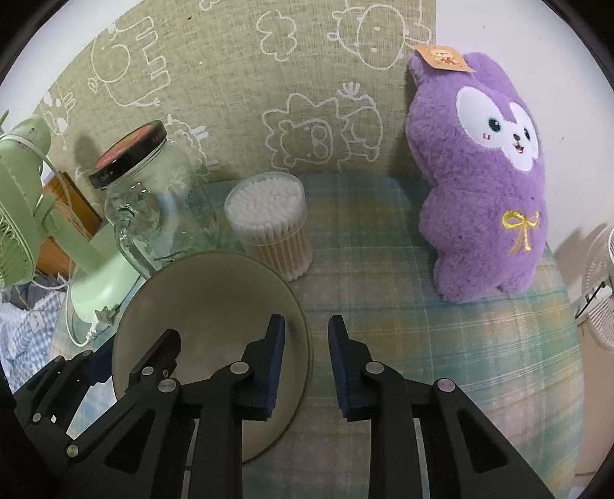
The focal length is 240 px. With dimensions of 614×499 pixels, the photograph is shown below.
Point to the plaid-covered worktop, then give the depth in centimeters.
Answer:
[441,337], 15.3 centimeters

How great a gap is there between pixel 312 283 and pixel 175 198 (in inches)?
5.06

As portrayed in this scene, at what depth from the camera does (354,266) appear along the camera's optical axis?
20.0 centimetres

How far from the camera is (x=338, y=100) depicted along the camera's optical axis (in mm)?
188

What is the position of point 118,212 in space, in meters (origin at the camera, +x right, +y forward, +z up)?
(-0.135, 0.129, 0.037)

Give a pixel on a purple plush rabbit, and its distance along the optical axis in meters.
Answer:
(487, 173), 0.112 meters

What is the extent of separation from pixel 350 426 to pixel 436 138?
0.673ft

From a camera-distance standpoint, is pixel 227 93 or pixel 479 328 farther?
pixel 227 93

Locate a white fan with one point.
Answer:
[599,292]

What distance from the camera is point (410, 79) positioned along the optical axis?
156 millimetres

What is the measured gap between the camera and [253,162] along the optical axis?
0.839 ft

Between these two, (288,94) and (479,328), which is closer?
(479,328)

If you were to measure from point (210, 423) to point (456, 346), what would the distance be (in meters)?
0.17

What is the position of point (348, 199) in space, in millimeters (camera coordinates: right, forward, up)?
(46, 243, 68)

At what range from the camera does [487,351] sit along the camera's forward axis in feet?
0.45

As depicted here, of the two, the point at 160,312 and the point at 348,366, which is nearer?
the point at 348,366

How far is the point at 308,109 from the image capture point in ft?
0.65

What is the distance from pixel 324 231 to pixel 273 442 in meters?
0.18

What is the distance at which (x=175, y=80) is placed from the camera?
162 millimetres

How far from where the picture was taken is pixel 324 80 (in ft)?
0.56
